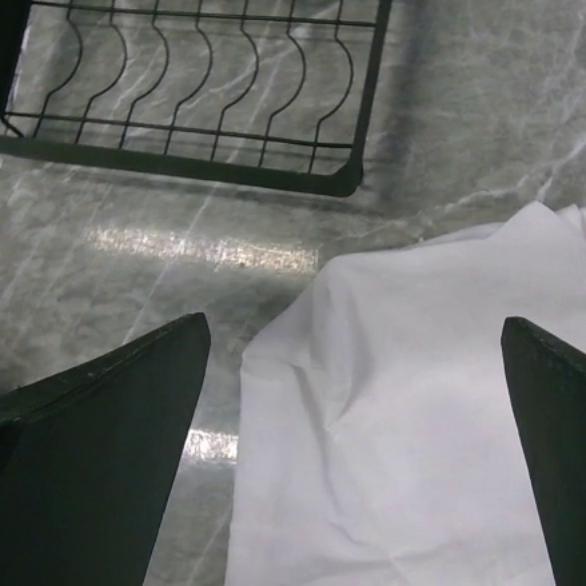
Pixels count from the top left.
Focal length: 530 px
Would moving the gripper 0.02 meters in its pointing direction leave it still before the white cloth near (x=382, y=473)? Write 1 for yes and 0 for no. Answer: 1
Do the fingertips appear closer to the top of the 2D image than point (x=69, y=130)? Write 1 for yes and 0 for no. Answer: 0.
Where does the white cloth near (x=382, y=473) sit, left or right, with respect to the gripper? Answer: Right.
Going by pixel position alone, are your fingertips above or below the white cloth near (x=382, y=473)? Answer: Above.
